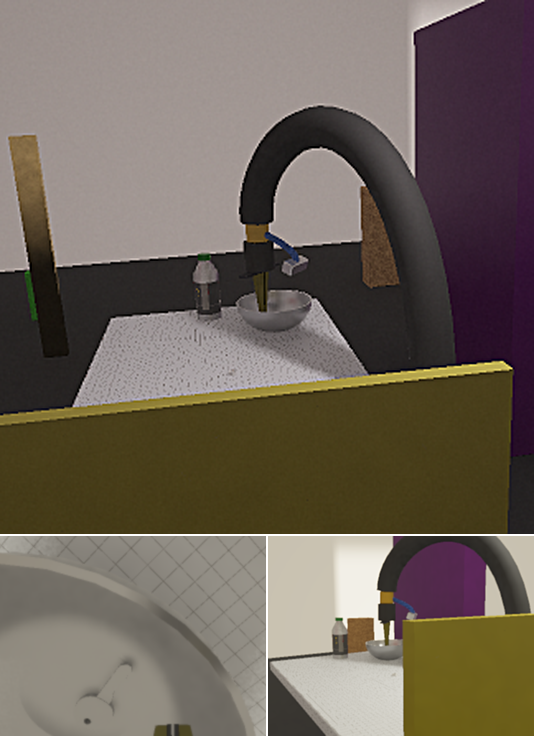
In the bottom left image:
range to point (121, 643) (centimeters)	16
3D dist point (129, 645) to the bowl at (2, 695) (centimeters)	8
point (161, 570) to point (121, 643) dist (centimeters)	4
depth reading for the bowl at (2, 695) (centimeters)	18
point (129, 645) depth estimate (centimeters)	16
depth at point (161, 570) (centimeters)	15
